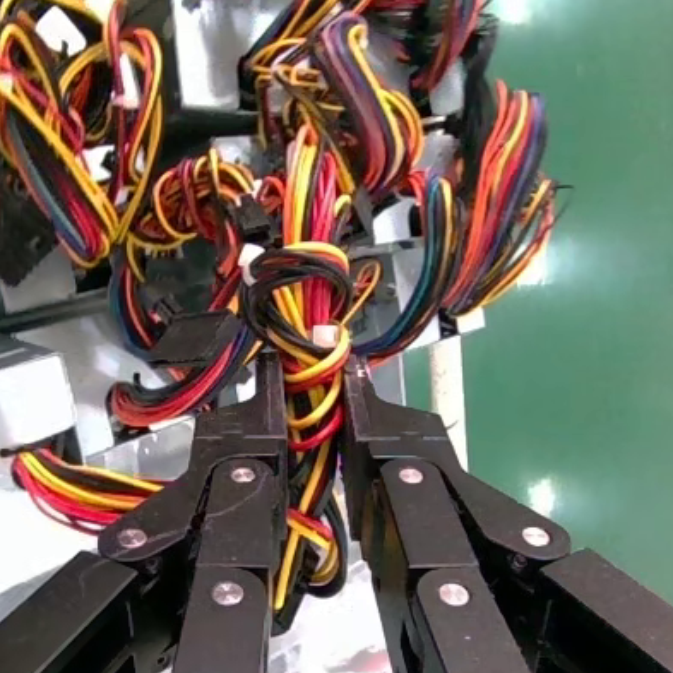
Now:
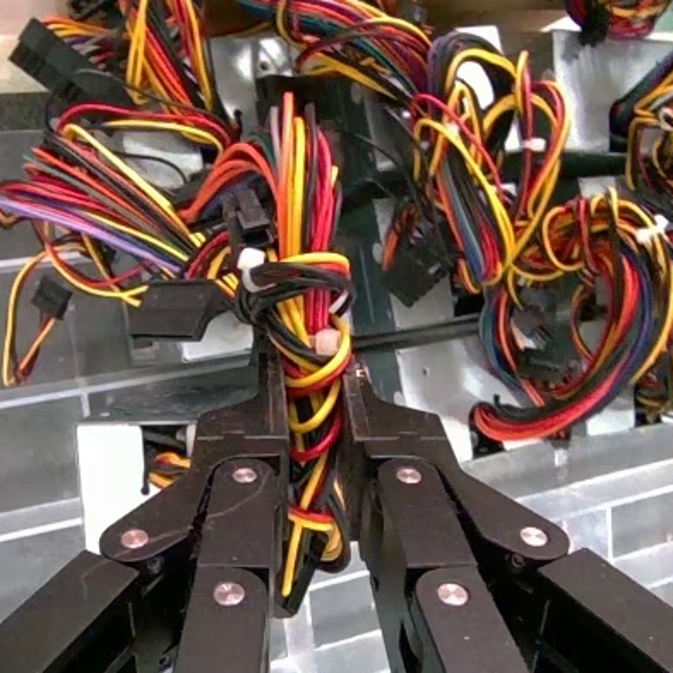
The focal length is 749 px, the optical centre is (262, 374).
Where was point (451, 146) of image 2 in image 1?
[7, 100]
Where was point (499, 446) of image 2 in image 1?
[142, 428]
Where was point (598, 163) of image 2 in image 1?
[230, 122]
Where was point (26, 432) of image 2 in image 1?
out of view
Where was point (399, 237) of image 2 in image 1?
out of view
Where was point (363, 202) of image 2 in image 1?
out of view
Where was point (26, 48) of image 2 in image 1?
out of view
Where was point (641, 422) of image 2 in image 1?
hidden
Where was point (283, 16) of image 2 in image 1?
out of view
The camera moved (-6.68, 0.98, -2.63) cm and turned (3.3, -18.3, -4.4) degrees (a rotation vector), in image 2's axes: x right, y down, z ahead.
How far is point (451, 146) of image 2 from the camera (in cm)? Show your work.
In image 1: (7, 100)
Lens distortion: small
Corrected for the turn = (7, 100) rotated by (-3.3, 18.3, 4.4) degrees = (276, 152)
Disparity in x = 276 − 451 = -175 px
Pixels from centre = 276 − 262 = 14 px
Depth = (focal length × move right − pixels from centre × move ahead) / disparity = (749 × (-6.68) − 14 × (-2.63)) / (-175) = (-5003.32 − (-36.82)) / (-175) = -4966.5 / (-175) = 28.4 cm
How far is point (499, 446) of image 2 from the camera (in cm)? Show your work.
In image 1: (142, 428)
Lens distortion: small
Corrected for the turn = (142, 428) rotated by (-3.3, 18.3, 4.4) degrees = (378, 472)
Disparity in x = 378 − 499 = -121 px
Pixels from centre = 378 − 262 = 116 px
Depth = (focal length × move right − pixels from centre × move ahead) / disparity = (749 × (-6.68) − 116 × (-2.63)) / (-121) = (-5003.32 − (-305.08)) / (-121) = -4698.24 / (-121) = 38.8 cm
